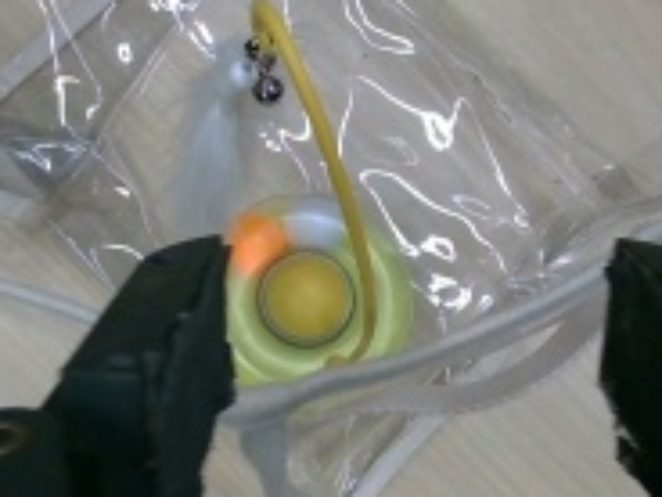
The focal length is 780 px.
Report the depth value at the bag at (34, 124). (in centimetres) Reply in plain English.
It's about 34.1 cm away.
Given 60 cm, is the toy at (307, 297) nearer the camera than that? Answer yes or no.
yes
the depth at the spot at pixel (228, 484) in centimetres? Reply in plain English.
34.2 cm, roughly.
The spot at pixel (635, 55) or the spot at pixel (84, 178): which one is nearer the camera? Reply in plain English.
The spot at pixel (84, 178) sits closer.
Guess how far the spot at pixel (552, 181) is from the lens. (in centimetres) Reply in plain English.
It's about 38.3 cm away.
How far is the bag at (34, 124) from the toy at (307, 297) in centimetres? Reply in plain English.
The distance is about 14.6 cm.
